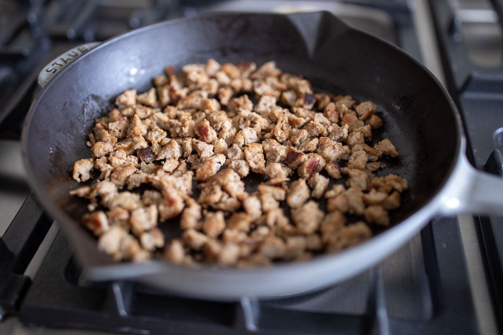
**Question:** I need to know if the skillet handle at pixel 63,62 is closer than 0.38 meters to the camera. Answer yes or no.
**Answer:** no

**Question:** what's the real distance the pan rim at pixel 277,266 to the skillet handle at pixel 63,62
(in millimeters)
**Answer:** roughly 261 millimeters

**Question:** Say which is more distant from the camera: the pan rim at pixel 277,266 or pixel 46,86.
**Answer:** pixel 46,86

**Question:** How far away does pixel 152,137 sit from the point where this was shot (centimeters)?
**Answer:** roughly 47.9 centimeters

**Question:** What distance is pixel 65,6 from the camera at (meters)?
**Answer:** roughly 0.651 meters

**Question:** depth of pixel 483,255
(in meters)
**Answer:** roughly 0.437 meters

